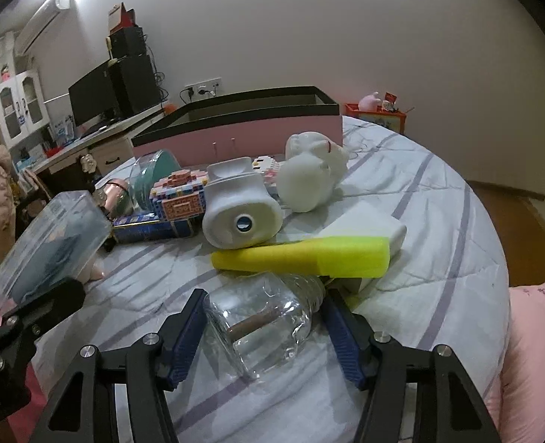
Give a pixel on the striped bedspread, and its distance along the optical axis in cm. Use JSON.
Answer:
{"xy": [437, 222], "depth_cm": 14.5}

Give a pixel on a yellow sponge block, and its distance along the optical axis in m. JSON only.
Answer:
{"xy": [302, 260], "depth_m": 0.098}

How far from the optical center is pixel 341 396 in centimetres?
7.1

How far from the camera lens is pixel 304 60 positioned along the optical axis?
106.9 centimetres

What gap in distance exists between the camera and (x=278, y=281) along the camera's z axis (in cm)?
10.2

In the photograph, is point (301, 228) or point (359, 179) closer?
point (301, 228)

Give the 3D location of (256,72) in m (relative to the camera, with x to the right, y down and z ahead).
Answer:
(-0.081, -0.871, 1.138)

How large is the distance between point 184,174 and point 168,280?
0.08 meters

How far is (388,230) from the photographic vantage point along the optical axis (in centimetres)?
12.1

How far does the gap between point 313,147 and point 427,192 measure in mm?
114

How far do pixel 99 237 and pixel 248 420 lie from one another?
11.4 cm

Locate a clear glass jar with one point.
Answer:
(265, 323)

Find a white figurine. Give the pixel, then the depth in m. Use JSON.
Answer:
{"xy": [311, 174], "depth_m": 0.156}

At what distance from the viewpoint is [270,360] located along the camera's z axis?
0.08 meters

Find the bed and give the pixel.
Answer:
(539, 347)

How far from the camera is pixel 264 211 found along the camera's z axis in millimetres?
122

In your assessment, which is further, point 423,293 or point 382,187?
point 382,187

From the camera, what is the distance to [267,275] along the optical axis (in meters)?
0.11

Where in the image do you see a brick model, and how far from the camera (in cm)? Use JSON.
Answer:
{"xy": [182, 196], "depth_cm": 14.9}

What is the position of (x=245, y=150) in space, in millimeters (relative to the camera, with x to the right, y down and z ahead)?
(-32, -86, 269)

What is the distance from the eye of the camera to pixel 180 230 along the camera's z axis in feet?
0.56

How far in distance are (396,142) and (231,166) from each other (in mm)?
257

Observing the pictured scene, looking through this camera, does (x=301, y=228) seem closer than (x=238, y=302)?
No
